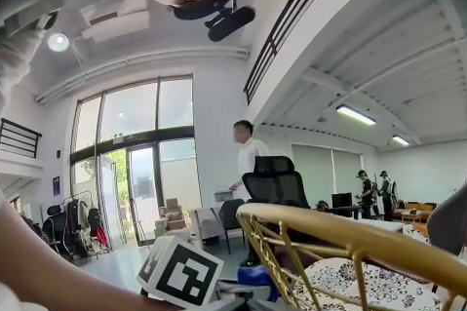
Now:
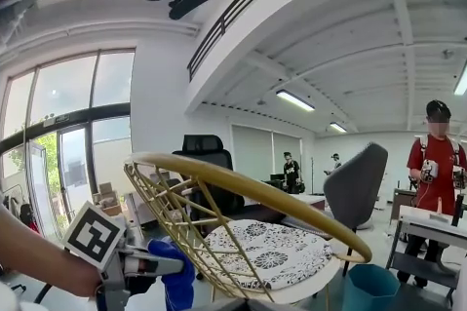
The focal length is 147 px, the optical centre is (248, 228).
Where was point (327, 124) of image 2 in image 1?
[388, 137]
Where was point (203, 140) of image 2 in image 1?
[273, 162]
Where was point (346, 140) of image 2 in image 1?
[409, 153]
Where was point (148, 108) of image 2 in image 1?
[211, 131]
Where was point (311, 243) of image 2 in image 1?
[417, 295]
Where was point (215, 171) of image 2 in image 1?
moved
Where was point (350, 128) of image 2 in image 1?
[413, 140]
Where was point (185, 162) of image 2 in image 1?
moved
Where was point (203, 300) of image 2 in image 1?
out of view
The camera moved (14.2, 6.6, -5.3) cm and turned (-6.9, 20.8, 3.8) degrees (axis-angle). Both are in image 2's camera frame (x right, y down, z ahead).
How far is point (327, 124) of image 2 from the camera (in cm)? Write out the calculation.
In image 1: (388, 137)
Lens distortion: too large to triangulate
Depth by eye: about 411.1 cm
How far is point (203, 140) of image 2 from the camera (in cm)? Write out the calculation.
In image 1: (273, 162)
Lens distortion: too large to triangulate
Depth by eye: about 110.6 cm
